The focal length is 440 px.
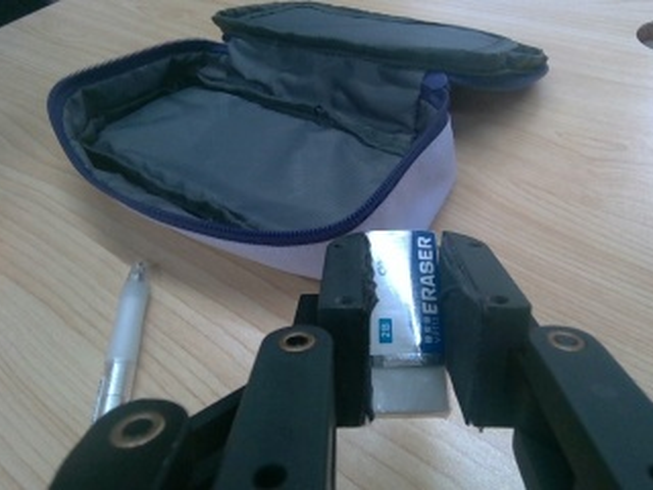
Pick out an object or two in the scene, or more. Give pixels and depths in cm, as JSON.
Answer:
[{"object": "white eraser", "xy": [405, 307], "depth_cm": 9.4}, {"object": "pencil case", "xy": [272, 143], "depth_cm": 25.8}]

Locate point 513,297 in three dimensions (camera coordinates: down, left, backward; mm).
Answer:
(9, -33, -75)

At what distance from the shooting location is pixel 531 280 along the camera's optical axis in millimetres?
181

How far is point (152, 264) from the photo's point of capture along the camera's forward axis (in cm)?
22.4

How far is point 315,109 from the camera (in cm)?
26.4

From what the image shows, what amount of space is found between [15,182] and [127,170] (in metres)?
0.10

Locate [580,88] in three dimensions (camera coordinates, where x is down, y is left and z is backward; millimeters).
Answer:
(-96, -156, -257)

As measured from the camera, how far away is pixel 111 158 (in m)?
0.25

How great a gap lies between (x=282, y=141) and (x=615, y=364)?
0.722 ft

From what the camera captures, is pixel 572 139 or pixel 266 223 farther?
pixel 572 139

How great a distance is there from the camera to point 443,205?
21.6cm

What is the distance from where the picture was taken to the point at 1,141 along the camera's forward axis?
0.32 m

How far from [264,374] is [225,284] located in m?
0.15

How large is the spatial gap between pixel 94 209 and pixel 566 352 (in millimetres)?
257

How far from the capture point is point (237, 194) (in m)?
0.23

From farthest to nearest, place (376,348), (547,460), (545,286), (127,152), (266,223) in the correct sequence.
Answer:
(127,152)
(266,223)
(545,286)
(376,348)
(547,460)

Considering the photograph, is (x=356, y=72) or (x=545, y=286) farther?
(x=356, y=72)

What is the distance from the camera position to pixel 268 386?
0.207ft
